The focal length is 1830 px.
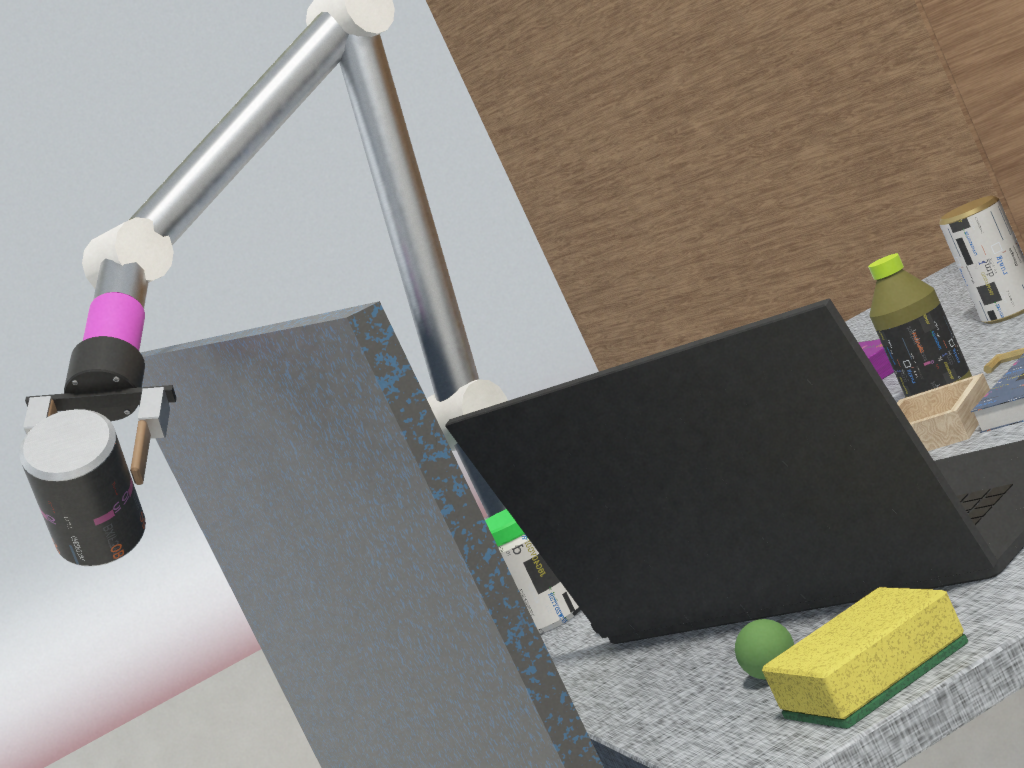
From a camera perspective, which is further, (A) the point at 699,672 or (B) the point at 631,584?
(B) the point at 631,584

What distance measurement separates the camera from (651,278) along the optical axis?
6287 mm

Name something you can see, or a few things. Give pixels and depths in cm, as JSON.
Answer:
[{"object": "can", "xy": [83, 487], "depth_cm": 138.3}, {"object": "sponge", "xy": [865, 656], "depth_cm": 109.3}]

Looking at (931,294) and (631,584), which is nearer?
(631,584)

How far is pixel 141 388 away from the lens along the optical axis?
4.916 feet

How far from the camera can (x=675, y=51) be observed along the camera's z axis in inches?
224.24

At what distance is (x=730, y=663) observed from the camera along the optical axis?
1.288 metres

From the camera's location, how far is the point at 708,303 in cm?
611.3

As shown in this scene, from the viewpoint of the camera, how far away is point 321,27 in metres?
1.677

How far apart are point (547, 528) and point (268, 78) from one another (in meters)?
0.528

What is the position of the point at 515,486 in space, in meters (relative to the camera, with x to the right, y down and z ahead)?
(0.003, 0.078, 1.393)

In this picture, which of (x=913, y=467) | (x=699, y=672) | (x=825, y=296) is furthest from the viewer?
(x=825, y=296)

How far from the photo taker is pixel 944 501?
119.4 cm

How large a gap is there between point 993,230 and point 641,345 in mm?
4607

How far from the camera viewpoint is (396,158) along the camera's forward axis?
1.683 m

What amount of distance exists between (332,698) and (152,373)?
1.199 ft

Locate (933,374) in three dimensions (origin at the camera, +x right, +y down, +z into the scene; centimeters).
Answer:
(39.1, -0.9, 169.8)

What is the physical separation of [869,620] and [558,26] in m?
5.119
